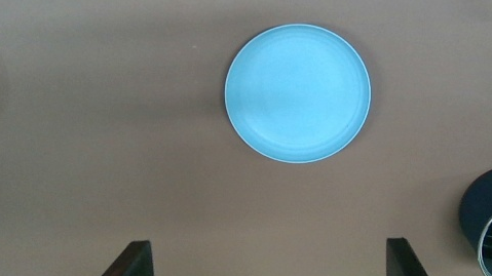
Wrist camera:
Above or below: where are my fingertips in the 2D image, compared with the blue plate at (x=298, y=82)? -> below
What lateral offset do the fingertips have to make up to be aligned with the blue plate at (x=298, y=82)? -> right 0.6 inches
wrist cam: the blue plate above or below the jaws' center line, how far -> up 1.5 inches
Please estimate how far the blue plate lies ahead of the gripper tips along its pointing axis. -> 15.8 inches
